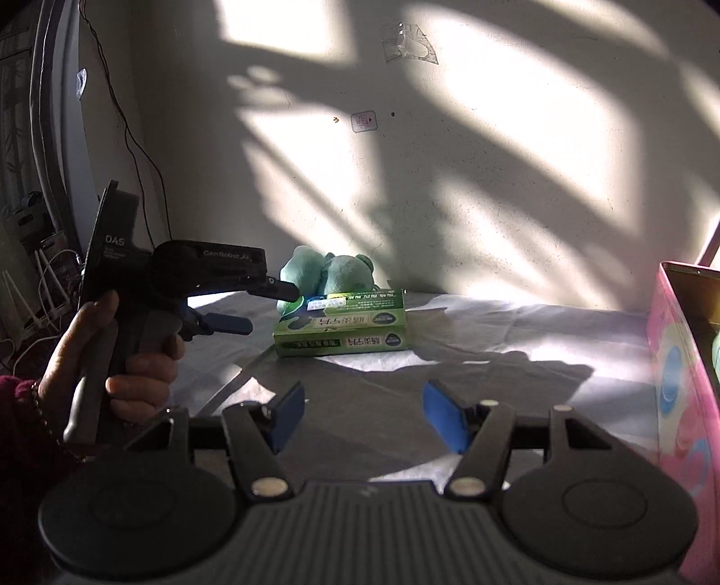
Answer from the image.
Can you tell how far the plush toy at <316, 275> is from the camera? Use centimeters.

It's about 37.6 cm away.

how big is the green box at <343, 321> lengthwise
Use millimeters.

around 125 mm

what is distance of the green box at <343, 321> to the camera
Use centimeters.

Somewhere near 30.9 cm.

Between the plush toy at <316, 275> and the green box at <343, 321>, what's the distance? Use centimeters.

Estimated: 9.2 cm.

